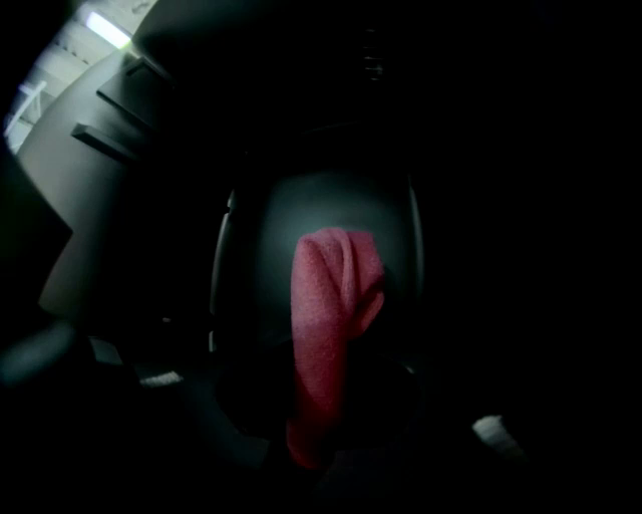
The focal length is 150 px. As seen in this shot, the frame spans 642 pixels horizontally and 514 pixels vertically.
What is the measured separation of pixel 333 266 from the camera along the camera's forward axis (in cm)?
8.4

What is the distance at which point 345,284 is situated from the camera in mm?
80

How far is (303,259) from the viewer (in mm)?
84

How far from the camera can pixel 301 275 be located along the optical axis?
3.20 inches

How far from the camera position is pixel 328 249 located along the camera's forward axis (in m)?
0.088

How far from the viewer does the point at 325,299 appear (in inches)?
2.93
